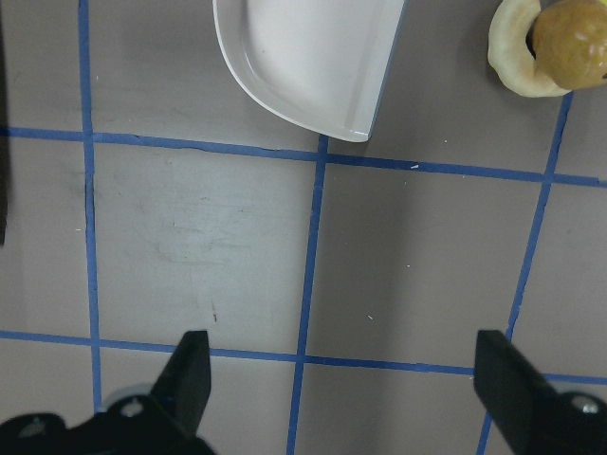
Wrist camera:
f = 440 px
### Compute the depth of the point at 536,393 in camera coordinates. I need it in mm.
about 108mm

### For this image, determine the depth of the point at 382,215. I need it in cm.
about 47.2cm

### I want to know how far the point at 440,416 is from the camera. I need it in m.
about 0.540m

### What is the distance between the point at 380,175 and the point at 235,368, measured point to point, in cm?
about 27.8cm

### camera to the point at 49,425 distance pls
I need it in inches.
about 3.6in

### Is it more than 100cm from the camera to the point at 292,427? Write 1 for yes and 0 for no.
0

